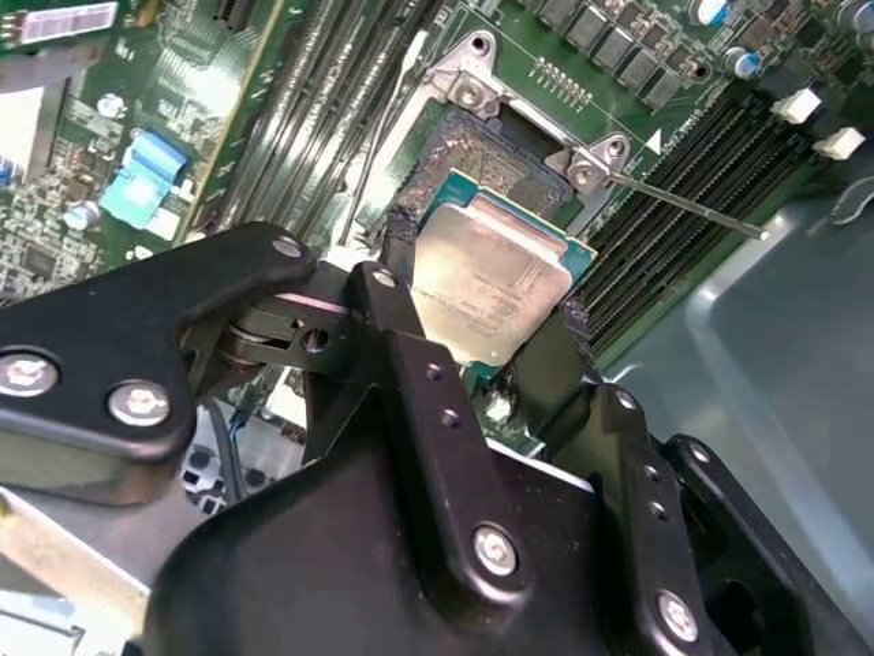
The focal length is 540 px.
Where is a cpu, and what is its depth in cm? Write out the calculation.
Pixel: (492, 274)
Endpoints: (415, 237), (547, 317)
Apparent size = √((547 - 415)² + (317 - 237)²) = 154 px
True size ≈ 4.3 cm
Distance = focal length × true size / apparent size = 540 × 4.3 / 154 = 15.1 cm
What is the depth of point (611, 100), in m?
0.172
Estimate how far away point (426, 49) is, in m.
0.166
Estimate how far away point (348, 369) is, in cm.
11.0
